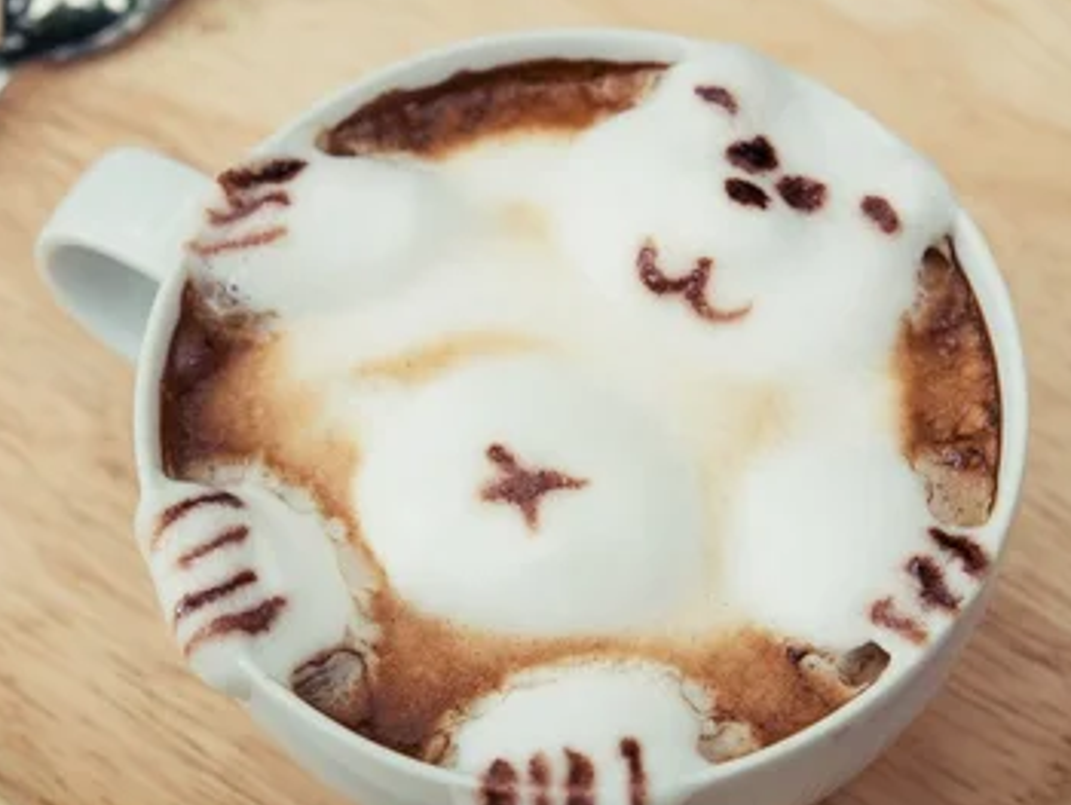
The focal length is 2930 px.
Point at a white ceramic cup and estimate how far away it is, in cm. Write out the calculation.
Pixel: (442, 803)
Endpoints: (65, 206), (864, 766)
Size in pixels = √((864 − 65)² + (766 − 206)²) = 976 px
Physical size ≈ 10.4 cm
Distance from the camera = focal length × physical size ÷ size in pixels = 2930 × 10.4 ÷ 976 = 31.2 cm
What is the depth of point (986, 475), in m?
0.314
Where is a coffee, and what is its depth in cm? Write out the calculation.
Pixel: (579, 417)
Endpoints: (169, 472), (989, 362)
Size in pixels = √((989 − 169)² + (472 − 362)²) = 827 px
Physical size ≈ 8.9 cm
Distance from the camera = focal length × physical size ÷ size in pixels = 2930 × 8.9 ÷ 827 = 31.5 cm
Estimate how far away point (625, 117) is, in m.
0.330
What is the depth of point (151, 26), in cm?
40.3
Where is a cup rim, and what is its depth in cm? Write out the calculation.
Pixel: (662, 53)
Endpoints: (172, 273), (1011, 524)
Size in pixels = √((1011 − 172)² + (524 − 273)²) = 876 px
Physical size ≈ 9.7 cm
Distance from the camera = focal length × physical size ÷ size in pixels = 2930 × 9.7 ÷ 876 = 32.4 cm
